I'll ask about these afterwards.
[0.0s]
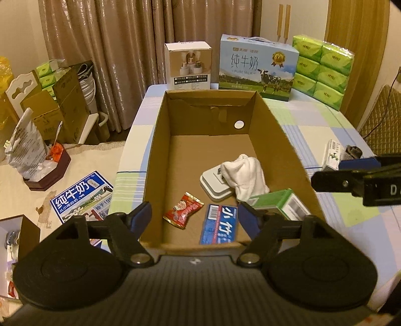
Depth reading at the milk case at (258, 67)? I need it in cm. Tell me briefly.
Looks like 56.2 cm.
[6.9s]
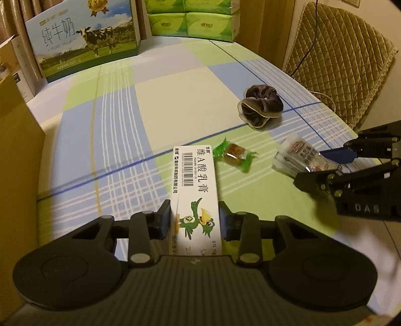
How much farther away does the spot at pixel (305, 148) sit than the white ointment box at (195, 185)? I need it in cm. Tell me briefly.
2.5 cm farther.
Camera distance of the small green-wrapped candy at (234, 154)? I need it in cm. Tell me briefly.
About 19.5 cm from the camera.
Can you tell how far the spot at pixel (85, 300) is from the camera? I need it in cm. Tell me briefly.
Depth: 3.5 cm.
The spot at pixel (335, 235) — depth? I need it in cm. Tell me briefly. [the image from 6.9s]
Depth: 14.3 cm.
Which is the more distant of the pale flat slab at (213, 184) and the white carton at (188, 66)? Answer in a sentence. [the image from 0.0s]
The white carton is deeper.
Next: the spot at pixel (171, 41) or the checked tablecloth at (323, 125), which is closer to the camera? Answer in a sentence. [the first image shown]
That's the checked tablecloth at (323, 125).
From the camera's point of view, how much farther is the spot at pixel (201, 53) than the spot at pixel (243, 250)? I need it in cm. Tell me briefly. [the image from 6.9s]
Roughly 31.9 cm.
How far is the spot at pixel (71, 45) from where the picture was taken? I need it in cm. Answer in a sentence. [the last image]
That's 31.4 cm.
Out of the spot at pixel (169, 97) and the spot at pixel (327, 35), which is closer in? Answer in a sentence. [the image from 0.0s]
It looks like the spot at pixel (169, 97) is nearer.
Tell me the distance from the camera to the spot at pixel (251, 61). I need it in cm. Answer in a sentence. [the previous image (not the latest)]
The depth is 55.2 cm.
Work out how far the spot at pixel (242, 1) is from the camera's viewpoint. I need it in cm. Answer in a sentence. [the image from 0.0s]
I'd estimate 101.4 cm.
